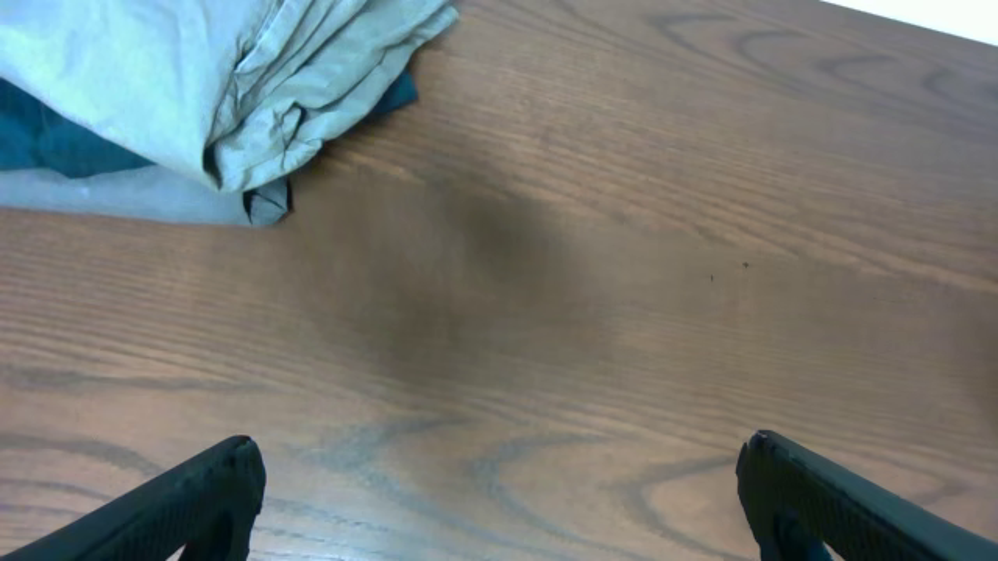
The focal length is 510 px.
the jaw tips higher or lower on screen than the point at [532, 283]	lower
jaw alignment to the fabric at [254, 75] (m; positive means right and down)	[-0.155, -0.050]
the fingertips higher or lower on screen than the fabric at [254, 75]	lower
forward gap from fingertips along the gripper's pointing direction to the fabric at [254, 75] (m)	0.268
